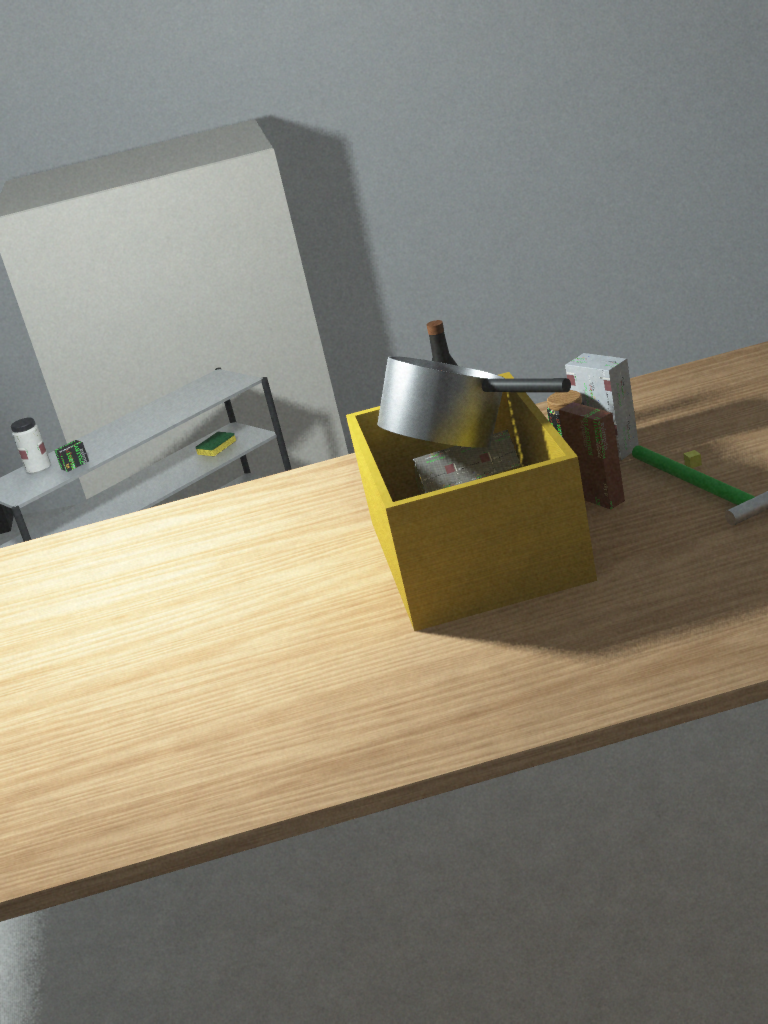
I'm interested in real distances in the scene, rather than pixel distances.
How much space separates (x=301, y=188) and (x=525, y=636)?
2986 mm

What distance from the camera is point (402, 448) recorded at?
234.0 centimetres

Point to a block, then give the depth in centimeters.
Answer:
(692, 459), 233.0 centimeters

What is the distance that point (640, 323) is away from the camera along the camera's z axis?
15.773 ft

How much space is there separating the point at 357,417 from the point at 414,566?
1.311 ft

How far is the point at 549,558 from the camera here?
203.7 centimetres

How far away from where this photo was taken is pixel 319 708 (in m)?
1.918

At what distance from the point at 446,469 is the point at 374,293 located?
2.640 metres

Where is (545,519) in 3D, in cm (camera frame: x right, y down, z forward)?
(24.7, 1.1, 200.7)

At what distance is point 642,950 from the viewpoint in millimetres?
2612

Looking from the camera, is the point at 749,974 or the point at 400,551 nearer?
the point at 400,551

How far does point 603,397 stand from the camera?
7.807 feet

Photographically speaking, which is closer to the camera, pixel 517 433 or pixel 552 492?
pixel 552 492

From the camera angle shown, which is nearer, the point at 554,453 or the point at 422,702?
the point at 422,702

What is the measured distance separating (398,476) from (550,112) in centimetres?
253.5

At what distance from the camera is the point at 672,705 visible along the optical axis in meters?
1.752

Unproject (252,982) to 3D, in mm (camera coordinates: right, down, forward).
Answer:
(-276, 988, 2754)

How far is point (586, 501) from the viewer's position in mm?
2310
